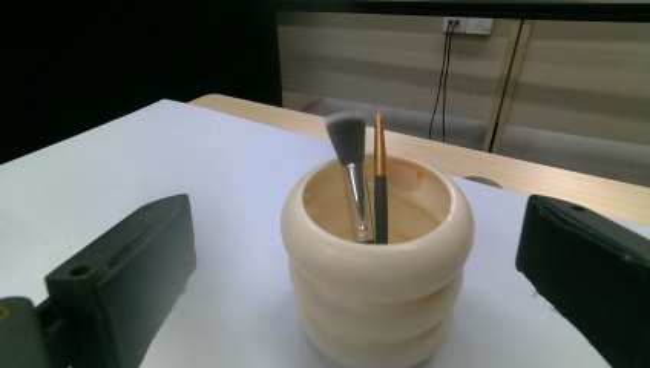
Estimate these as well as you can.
[request] From the camera, how far is the surface at 610,126, in centimetres?
[reply] Approximately 116.4 cm
[request] Is the surface at 445,221 located more distant from the camera compared to the surface at 508,77?
[reply] No
[request] Give the 3D distance separating the surface at 548,111 and the surface at 610,126. Answer in centimetres.
[reply] Approximately 19.9 cm
[request] Depth to the surface at 548,111, please. Answer in centimetres.
[reply] Approximately 124.7 cm
[request] Estimate how far from the lens the surface at 433,226 is. Answer in centimetres.
[reply] Approximately 20.6 cm
[request] Along the viewing direction, how far away is the surface at 112,295, in centimetres?
[reply] Approximately 5.6 cm
[request] Compute the depth of the surface at 330,207 in camera coordinates. Answer in centimetres.
[reply] Approximately 22.1 cm
[request] Distance from the surface at 433,226 to the surface at 112,295, in centimetres?
[reply] Approximately 18.2 cm
